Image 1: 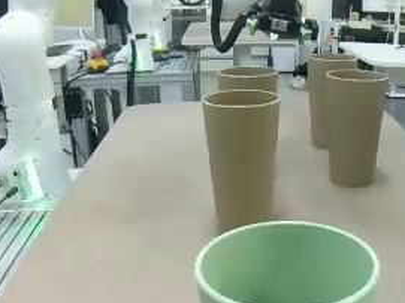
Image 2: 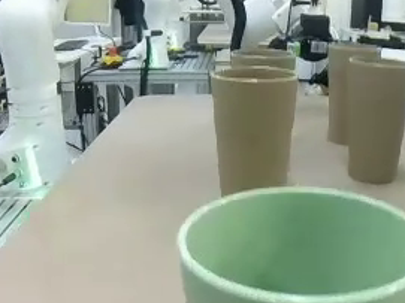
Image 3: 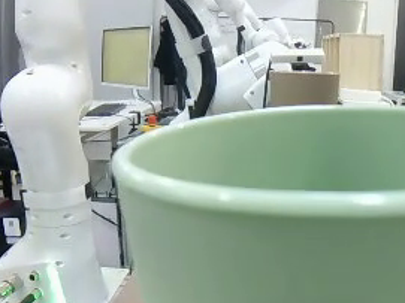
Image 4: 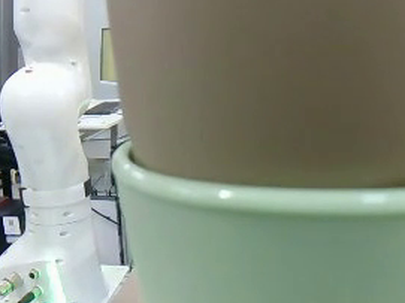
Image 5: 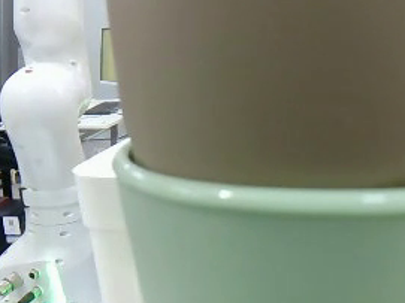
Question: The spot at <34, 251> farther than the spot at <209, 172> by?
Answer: About 77.6 centimetres.

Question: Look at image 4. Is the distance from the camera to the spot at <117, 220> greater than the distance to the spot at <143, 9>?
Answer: Yes.

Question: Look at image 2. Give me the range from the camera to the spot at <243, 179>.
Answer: About 53.3 centimetres.

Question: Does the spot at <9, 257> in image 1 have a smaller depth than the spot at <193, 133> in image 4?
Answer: No.

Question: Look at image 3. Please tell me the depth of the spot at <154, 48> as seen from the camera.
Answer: About 335.9 centimetres.

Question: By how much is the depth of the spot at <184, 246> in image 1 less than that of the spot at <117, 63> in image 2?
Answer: 206.1 centimetres.

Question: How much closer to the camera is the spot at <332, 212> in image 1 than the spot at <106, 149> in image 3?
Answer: 186.5 centimetres.

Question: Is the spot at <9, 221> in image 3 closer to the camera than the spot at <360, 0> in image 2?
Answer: Yes.

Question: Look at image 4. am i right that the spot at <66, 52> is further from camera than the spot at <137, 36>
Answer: Yes.

